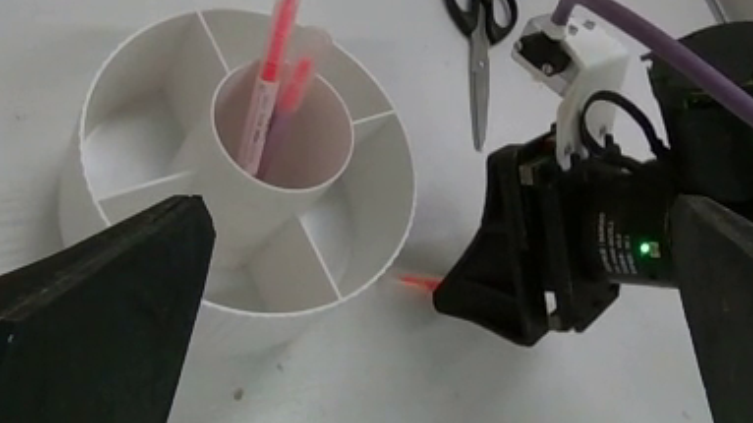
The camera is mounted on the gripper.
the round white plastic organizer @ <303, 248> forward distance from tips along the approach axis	8.3 centimetres.
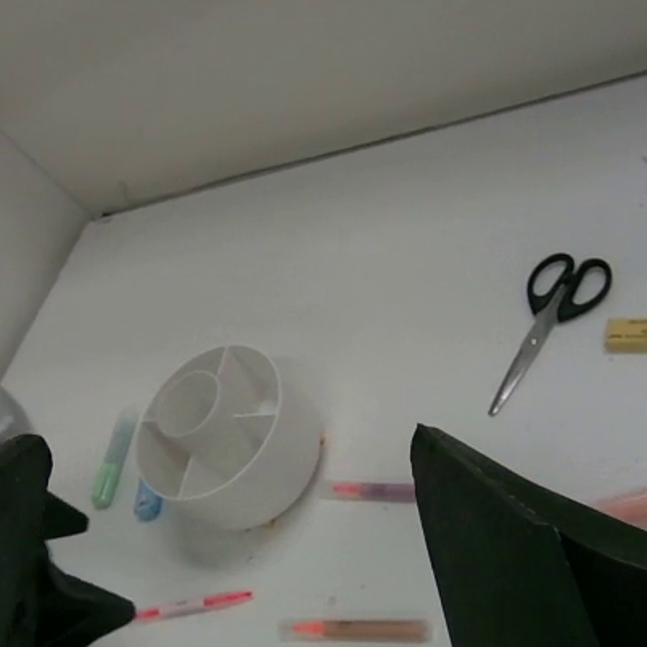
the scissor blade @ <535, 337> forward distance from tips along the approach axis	26.2 centimetres.
